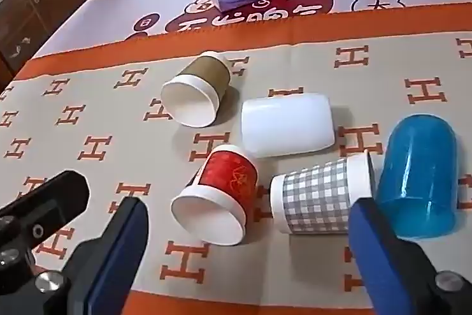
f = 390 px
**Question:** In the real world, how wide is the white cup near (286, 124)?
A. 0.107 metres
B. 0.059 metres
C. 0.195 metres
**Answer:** B

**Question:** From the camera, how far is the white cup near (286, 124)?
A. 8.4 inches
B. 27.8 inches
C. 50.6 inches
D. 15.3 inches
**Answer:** D

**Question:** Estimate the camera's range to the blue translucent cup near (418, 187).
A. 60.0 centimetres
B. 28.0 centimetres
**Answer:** B

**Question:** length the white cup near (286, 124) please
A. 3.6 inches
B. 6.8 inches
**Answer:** A

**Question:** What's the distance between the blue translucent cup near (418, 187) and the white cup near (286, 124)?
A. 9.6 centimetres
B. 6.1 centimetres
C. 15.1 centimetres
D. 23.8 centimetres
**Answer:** C

